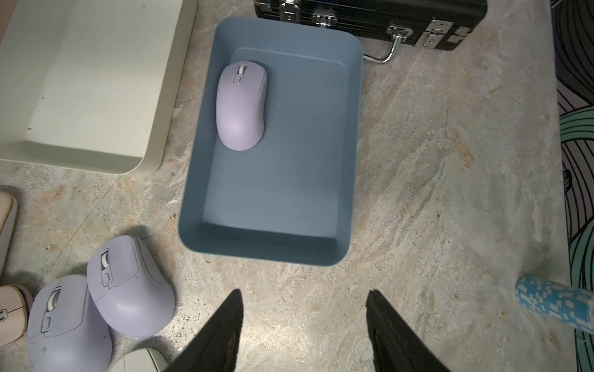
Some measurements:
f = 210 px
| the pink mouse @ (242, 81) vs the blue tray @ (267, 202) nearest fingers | the blue tray |
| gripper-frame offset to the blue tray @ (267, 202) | 0.046 m left / 0.052 m down / 0.170 m forward |
